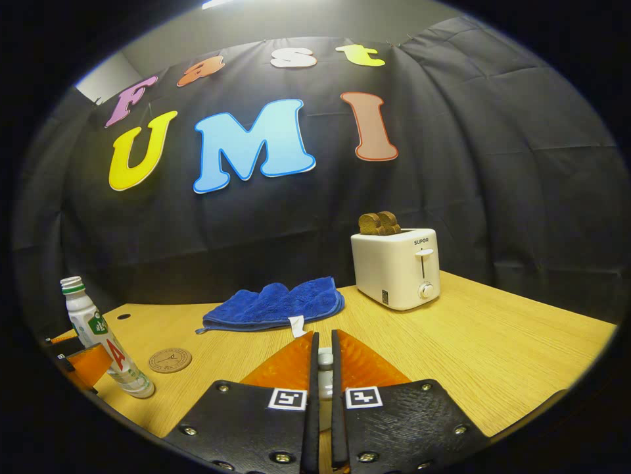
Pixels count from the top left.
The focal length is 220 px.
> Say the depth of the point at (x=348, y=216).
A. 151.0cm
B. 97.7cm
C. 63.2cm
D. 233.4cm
C
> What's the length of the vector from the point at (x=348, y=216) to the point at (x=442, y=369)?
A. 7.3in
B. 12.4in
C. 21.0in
C
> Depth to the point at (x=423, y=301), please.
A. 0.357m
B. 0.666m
A
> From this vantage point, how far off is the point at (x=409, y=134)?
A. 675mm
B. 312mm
A
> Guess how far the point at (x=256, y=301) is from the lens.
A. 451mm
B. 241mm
A
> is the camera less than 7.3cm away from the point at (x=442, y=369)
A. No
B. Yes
A
